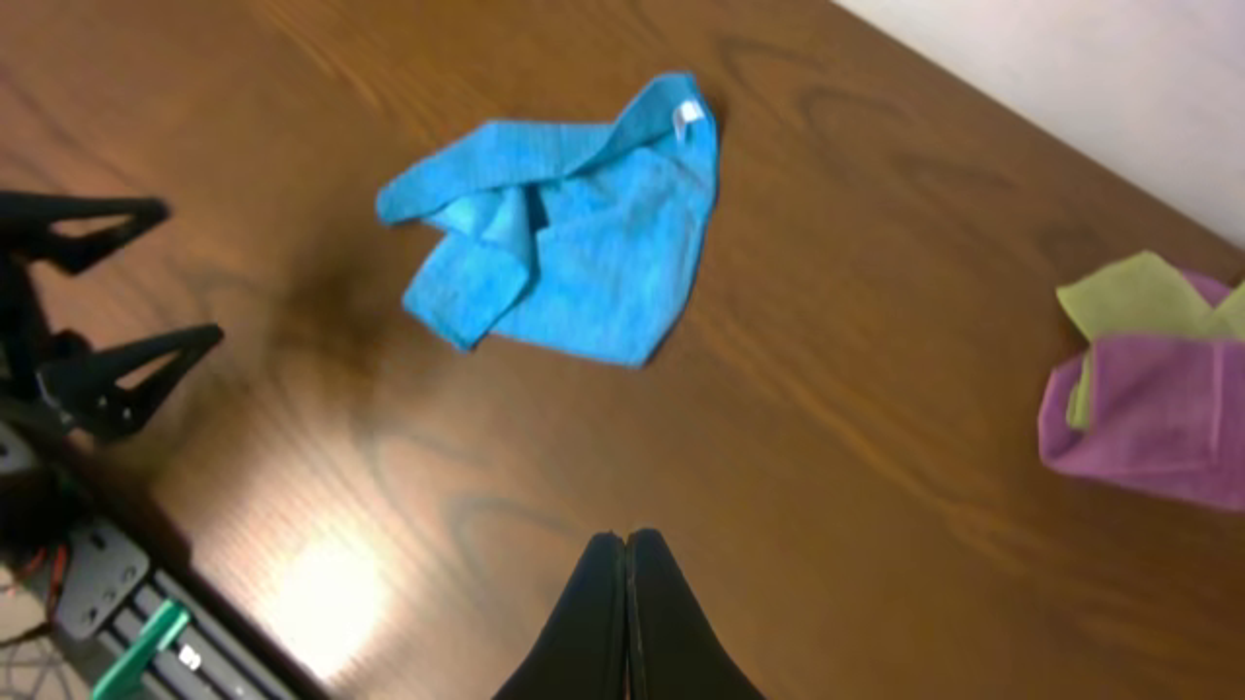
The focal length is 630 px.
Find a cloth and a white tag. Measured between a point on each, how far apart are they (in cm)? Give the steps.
Cloth: at (569, 205), depth ≈ 53.3 cm
White tag: at (689, 113), depth ≈ 52.9 cm
Gap across the image ≈ 12.7 cm
Depth gap = 53.3 - 52.9 = 0.4 cm
Straight-line distance = √(gap across the image² + depth gap²) = √(12.7² + 0.4²) = 12.7 cm
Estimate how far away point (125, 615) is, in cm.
45.6
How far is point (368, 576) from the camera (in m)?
0.482
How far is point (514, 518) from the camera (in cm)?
49.0
